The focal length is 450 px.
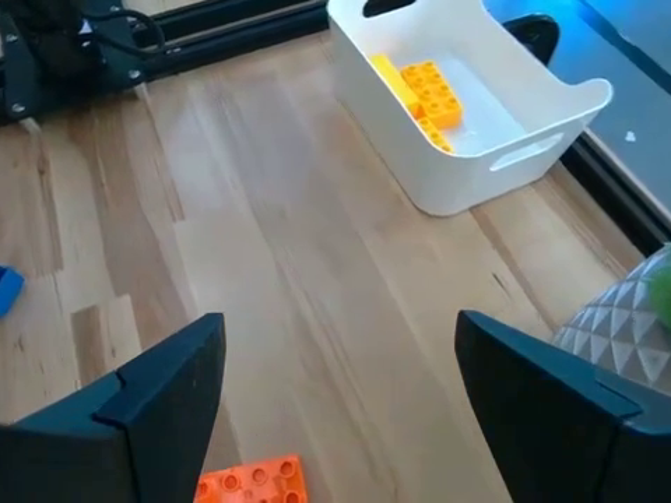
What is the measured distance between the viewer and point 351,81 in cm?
38.2

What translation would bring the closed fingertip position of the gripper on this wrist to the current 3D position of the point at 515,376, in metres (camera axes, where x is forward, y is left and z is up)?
(-0.026, -0.030, -0.004)

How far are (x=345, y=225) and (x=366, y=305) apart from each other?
0.225 feet

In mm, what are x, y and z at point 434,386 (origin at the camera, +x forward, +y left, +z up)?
(301, -64, -88)

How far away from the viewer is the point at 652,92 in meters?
1.721

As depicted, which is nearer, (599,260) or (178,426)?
(178,426)

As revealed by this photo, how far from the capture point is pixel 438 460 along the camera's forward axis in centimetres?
28.0

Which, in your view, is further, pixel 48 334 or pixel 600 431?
pixel 48 334

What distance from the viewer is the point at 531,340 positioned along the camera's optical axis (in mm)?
91

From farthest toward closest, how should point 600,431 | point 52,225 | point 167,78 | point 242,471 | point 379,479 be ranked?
point 167,78, point 52,225, point 379,479, point 242,471, point 600,431

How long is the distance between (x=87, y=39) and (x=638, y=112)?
1843 mm

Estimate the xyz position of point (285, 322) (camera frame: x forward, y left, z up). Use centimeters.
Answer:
(31.9, 3.6, -5.0)

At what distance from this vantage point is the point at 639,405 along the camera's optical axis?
65 mm

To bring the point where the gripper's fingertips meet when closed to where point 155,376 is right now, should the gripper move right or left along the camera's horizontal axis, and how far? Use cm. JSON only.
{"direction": "left", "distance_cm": 3.1}

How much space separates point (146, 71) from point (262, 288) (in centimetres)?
25.8

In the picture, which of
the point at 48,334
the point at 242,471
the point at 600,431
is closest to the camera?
the point at 600,431

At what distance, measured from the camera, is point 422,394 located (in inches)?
11.76

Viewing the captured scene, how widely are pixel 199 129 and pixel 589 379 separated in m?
0.394

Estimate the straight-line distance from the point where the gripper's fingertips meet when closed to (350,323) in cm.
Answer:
21.4

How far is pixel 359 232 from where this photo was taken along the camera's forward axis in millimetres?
357

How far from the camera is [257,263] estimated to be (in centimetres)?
34.1

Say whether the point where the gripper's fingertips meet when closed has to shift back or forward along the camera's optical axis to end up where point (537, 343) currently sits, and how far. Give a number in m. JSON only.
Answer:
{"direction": "back", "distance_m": 0.020}

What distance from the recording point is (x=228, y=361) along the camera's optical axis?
304mm

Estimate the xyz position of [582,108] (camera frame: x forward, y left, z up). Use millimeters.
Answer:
(342, -178, 104)

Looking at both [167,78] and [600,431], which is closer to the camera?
[600,431]

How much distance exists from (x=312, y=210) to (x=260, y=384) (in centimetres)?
14.3

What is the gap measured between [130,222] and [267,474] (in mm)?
222
